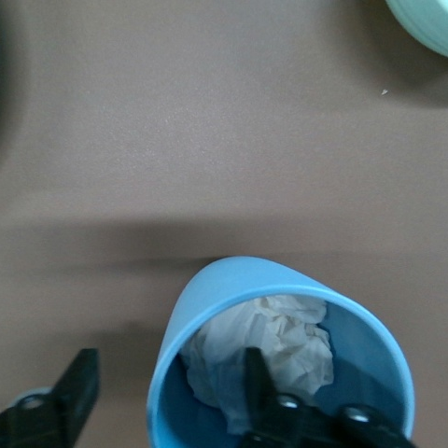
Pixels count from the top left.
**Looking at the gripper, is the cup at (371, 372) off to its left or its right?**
The lateral correction needed for the cup at (371, 372) is to the right.

